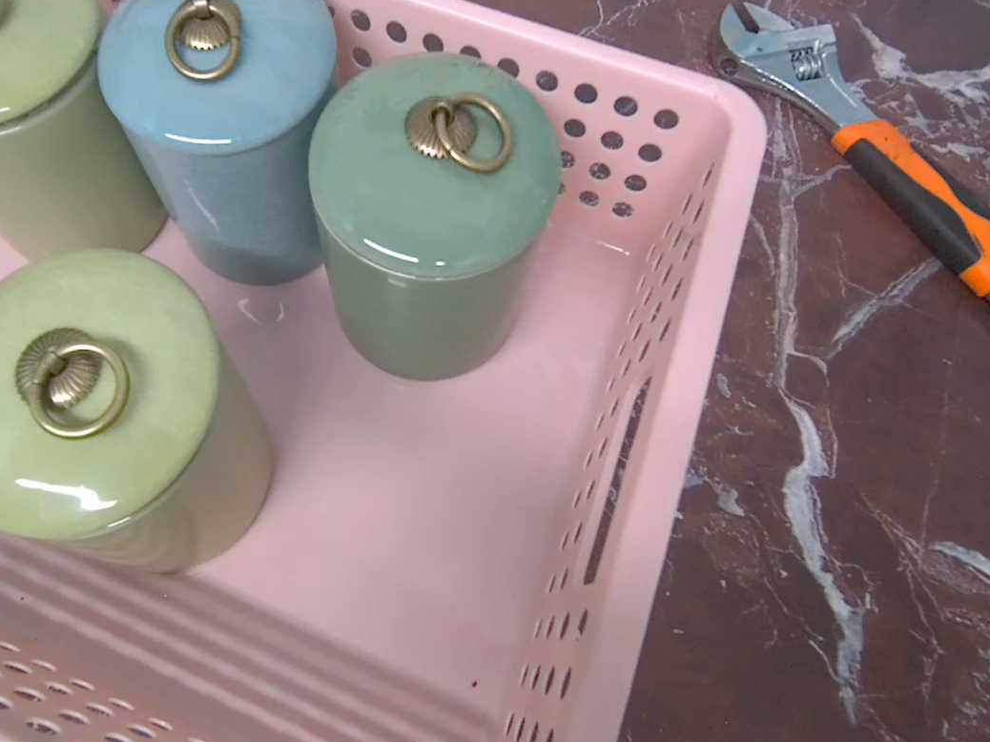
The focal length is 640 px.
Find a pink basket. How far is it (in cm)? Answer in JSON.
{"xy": [345, 710], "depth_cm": 23.0}
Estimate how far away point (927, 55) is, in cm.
32.9
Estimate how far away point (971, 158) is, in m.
0.309
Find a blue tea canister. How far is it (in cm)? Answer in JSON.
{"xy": [218, 42], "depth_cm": 20.3}
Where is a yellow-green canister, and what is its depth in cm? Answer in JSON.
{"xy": [97, 443], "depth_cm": 16.2}
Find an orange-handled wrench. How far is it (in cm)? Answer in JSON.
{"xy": [777, 58], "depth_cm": 31.4}
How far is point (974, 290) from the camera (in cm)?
28.0
